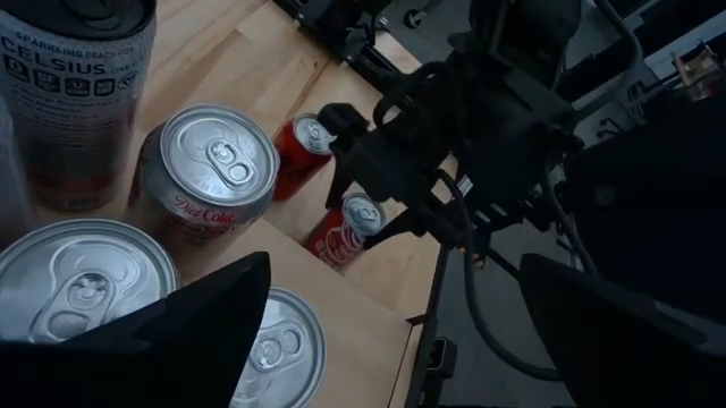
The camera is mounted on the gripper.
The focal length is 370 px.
Based on this photo, what's the distance between pixel (230, 175) and the Diet Coke at (210, 170)? Round it.
1 cm
What is the distance between the camera and pixel (304, 20)? Round it.
It's roughly 64 cm from the lens.
what depth is the Diet Coke at (210, 170) at
Round it.
17 cm from the camera.
